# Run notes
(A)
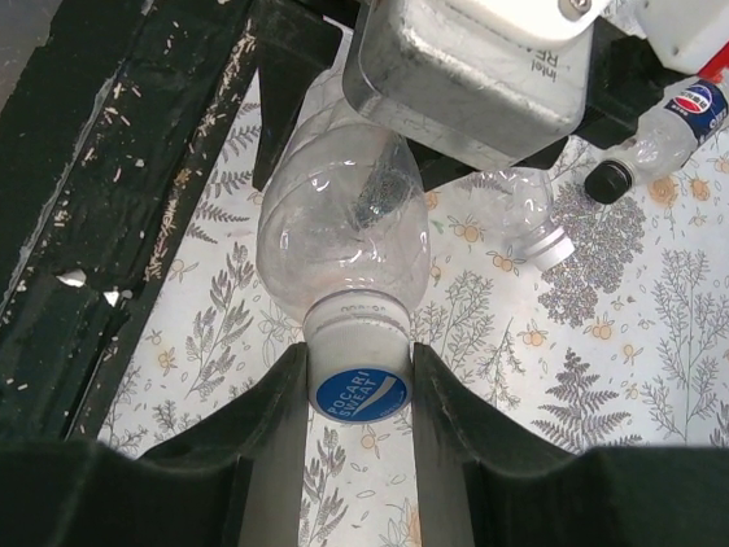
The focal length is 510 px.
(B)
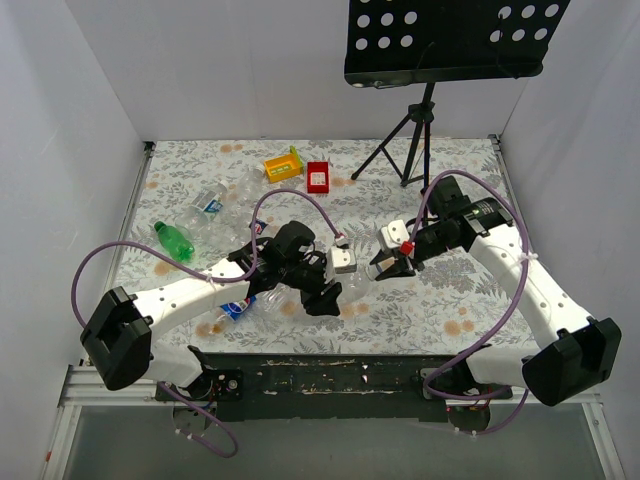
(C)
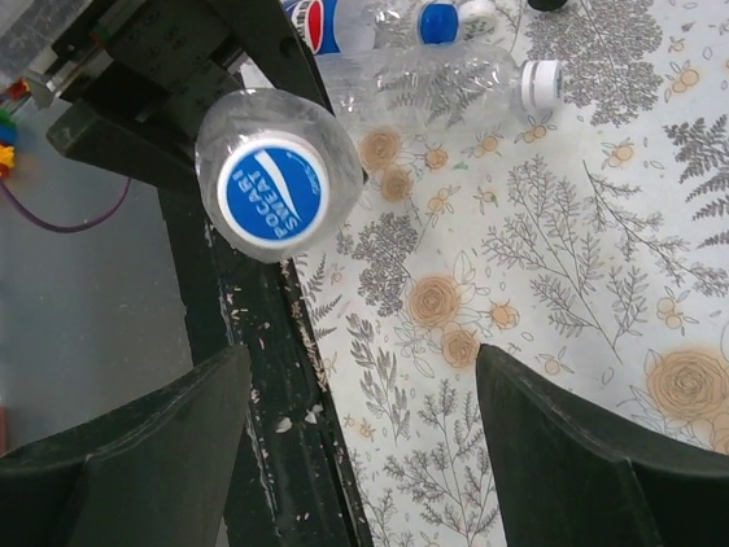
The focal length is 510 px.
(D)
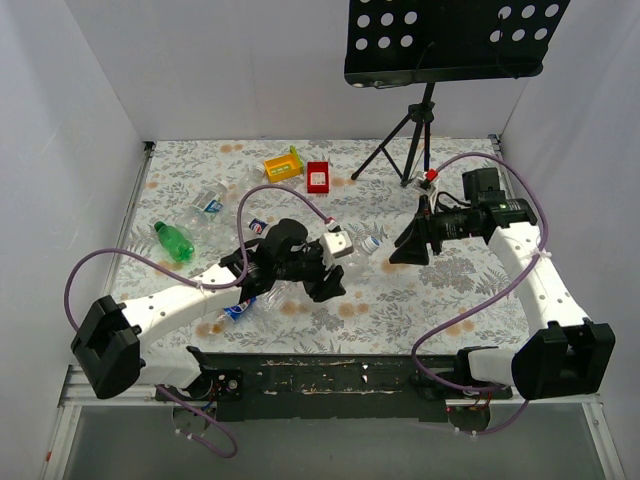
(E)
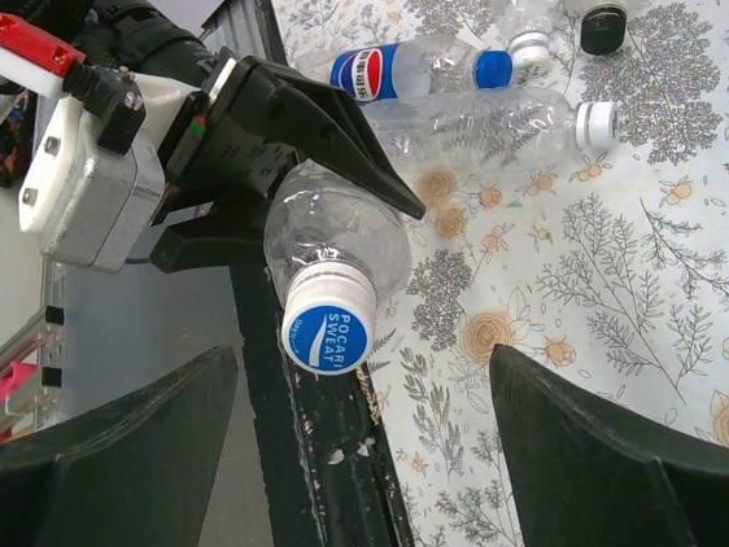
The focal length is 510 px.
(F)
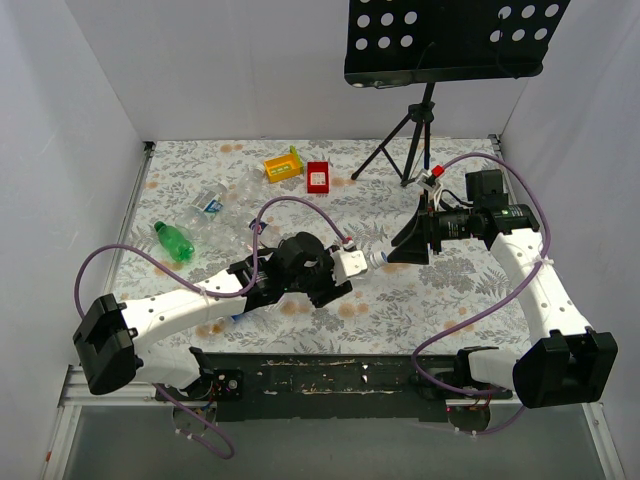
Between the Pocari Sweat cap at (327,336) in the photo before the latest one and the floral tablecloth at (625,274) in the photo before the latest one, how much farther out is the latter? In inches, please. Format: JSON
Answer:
{"estimate_in": 7.1}
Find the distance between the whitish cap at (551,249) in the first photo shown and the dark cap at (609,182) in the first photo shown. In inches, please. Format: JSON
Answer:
{"estimate_in": 3.3}
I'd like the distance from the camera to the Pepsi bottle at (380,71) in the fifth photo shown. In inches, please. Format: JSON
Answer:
{"estimate_in": 17.9}
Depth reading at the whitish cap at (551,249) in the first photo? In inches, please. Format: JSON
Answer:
{"estimate_in": 13.9}
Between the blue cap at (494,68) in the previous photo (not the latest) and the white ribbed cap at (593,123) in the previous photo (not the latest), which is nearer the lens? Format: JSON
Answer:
{"estimate": "white ribbed cap"}
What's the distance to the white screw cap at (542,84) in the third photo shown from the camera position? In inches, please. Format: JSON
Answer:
{"estimate_in": 13.0}
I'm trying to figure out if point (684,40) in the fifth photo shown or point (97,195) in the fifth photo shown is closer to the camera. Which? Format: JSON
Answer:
{"estimate": "point (97,195) in the fifth photo shown"}
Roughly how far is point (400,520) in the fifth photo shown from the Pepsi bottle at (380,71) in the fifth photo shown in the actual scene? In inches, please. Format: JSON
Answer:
{"estimate_in": 14.8}
